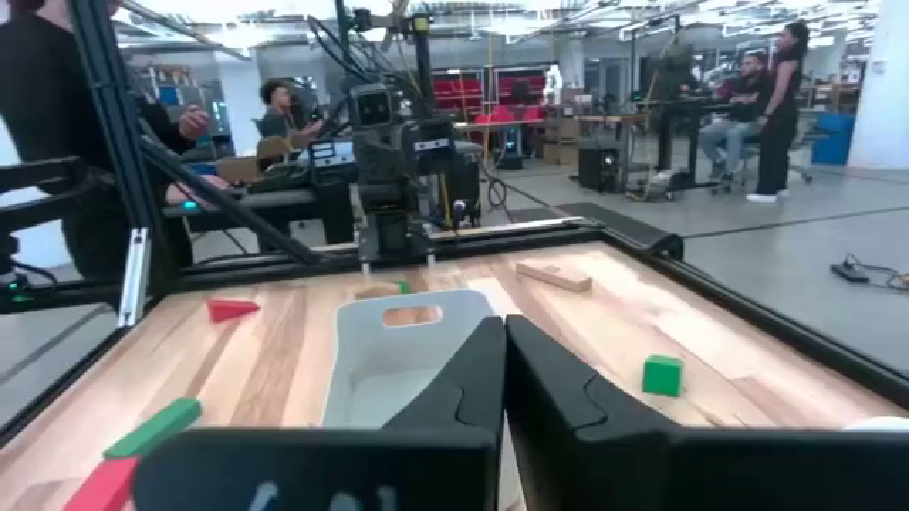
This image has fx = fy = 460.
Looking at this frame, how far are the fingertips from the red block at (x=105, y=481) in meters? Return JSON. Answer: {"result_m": 0.346}
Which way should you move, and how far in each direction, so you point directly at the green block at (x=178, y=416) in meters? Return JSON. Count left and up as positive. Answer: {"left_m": 0.250, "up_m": -0.207}
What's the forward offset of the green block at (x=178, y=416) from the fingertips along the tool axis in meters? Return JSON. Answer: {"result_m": 0.218}
